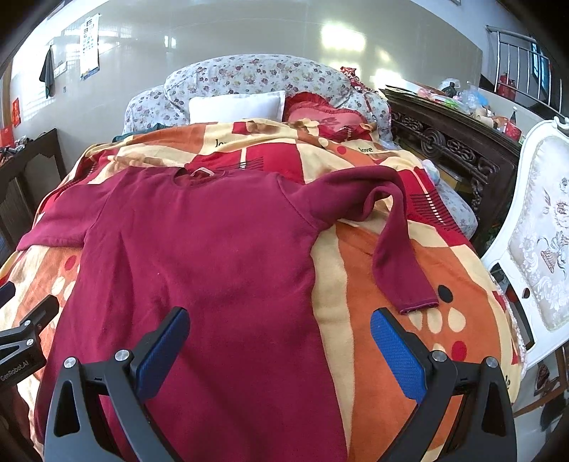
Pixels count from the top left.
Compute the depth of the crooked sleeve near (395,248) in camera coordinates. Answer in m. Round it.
Estimated at 0.29m.
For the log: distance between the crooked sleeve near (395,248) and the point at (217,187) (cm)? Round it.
They're about 29cm apart.
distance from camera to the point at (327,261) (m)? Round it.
That's 0.27m.
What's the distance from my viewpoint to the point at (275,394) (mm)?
Approximately 155mm.
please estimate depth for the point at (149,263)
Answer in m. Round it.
Around 0.25m.
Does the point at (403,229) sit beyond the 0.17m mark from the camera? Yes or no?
Yes
